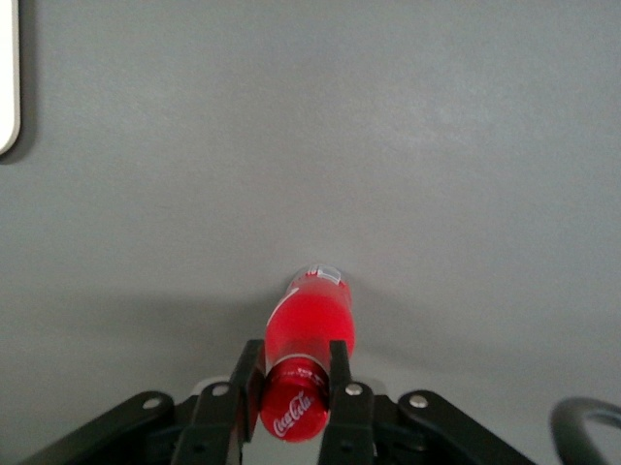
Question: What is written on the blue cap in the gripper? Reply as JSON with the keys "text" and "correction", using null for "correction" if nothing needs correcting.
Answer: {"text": "Coca-Cola", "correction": "The cap is red, not blue."}

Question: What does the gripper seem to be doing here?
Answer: It seems to be picking up or putting down the item between its fingers.

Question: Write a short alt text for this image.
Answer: A black robotic gripper holds a small red bottle by its cap end above a plain grey surface.

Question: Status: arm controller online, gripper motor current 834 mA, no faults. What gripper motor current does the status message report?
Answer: 834 mA

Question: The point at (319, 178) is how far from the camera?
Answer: In this image, the depth of the point at (319, 178) is roughly 31.2 cm.

